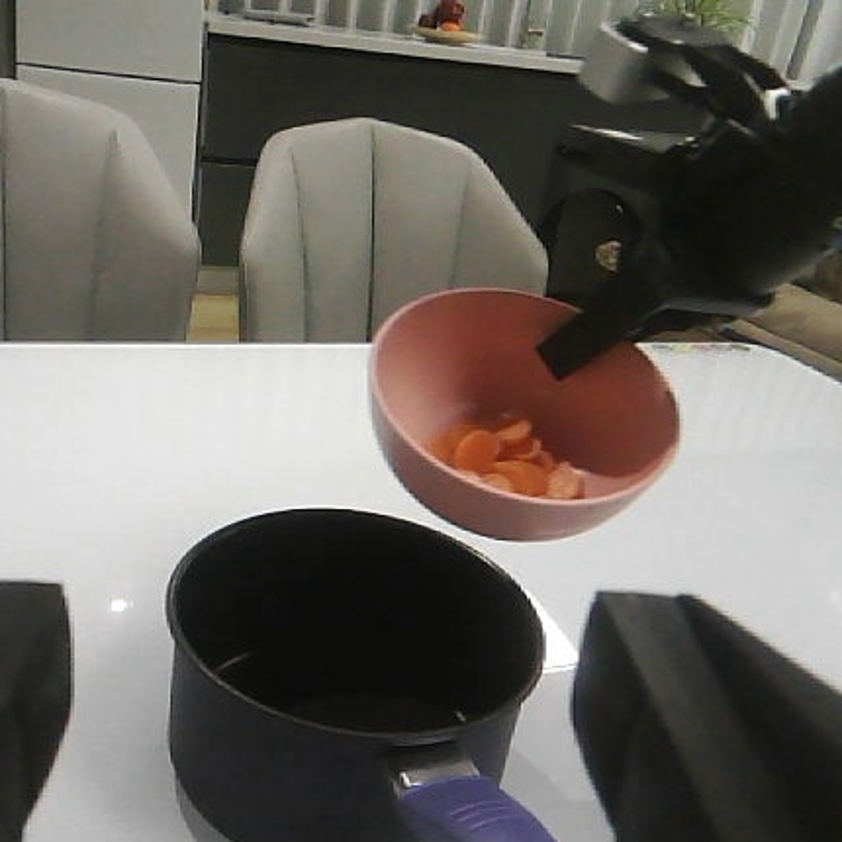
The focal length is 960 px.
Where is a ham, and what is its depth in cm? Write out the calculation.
Location: (506, 457)
Edges: (438, 440), (578, 468)
Size in the image = sqrt((578 - 438)^2 + (468 - 440)^2) = 143 px
Actual size: about 6.4 cm
Depth = focal length * actual size / size in the image = 960 * 6.4 / 143 = 43.0 cm
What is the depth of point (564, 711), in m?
0.516
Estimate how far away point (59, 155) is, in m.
1.311
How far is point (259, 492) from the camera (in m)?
0.701
